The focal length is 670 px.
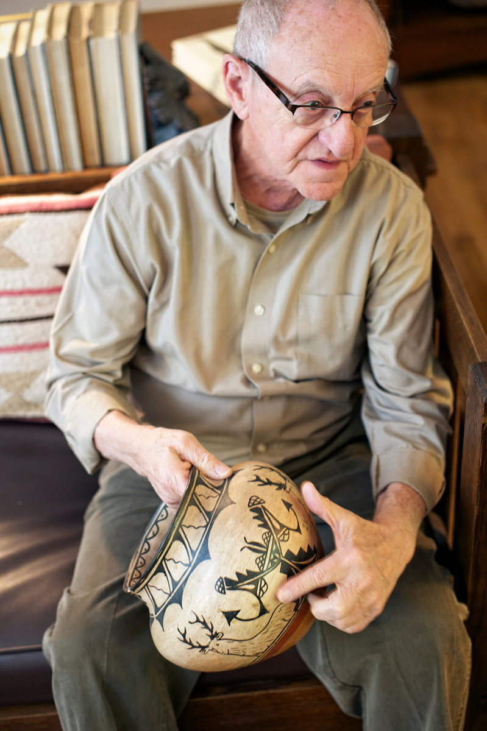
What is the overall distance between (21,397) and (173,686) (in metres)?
0.79

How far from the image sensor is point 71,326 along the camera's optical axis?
4.45 feet

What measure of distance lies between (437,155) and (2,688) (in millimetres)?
3627

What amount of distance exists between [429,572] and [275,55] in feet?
3.05

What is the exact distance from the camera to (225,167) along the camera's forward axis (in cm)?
128

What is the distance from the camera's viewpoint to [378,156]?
145cm

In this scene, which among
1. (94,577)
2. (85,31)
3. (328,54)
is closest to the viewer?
(328,54)

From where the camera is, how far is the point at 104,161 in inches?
69.1

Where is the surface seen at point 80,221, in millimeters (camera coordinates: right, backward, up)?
(-379, -1565, 335)

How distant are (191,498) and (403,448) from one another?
50 cm

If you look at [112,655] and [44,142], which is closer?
[112,655]

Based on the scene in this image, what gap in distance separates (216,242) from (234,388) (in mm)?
295

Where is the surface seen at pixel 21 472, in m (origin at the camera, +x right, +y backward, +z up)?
(-0.53, -1.60, -0.25)

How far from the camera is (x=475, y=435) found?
1111mm

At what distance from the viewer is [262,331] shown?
134 centimetres

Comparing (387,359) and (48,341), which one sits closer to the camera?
(387,359)

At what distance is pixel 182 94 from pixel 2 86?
0.44 metres

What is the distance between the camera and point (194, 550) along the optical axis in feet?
3.12

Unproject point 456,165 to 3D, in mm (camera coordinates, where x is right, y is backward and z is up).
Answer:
(1221, -3871, 1149)

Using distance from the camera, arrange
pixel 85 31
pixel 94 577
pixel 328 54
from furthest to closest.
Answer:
1. pixel 85 31
2. pixel 94 577
3. pixel 328 54

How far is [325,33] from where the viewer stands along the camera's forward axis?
1.04m

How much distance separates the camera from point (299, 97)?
1.08 metres

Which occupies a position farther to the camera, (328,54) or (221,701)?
(221,701)
